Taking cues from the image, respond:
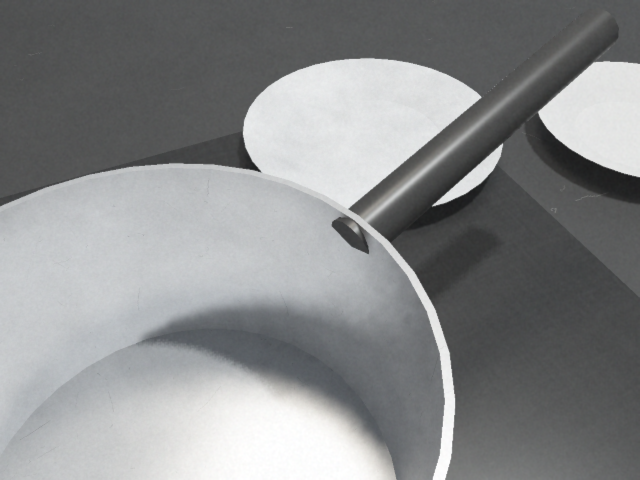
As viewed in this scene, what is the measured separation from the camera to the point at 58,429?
0.975ft

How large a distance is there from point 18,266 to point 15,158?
22.5 cm

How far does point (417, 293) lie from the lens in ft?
0.70

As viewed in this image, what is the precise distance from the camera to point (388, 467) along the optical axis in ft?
0.93

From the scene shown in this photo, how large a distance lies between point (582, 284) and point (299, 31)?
358mm

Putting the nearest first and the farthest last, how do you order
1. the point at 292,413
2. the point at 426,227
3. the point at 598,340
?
the point at 292,413, the point at 598,340, the point at 426,227

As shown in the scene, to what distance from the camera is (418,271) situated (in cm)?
37.2

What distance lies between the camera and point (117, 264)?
29.1 cm

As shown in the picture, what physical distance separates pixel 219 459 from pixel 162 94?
325 millimetres

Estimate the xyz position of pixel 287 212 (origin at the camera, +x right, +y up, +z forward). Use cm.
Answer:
(-1.4, 1.2, 26.4)

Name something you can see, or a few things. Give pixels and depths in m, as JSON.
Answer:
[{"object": "plate", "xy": [355, 125], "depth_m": 0.469}]

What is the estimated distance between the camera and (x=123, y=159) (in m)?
0.45

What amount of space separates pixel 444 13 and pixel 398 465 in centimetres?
47.4

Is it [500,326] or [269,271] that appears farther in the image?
[500,326]

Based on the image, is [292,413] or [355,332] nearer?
[355,332]

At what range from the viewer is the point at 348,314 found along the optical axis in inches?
10.97

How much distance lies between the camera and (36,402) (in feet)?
0.99

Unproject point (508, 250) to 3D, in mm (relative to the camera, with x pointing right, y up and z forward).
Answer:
(118, -7, 384)
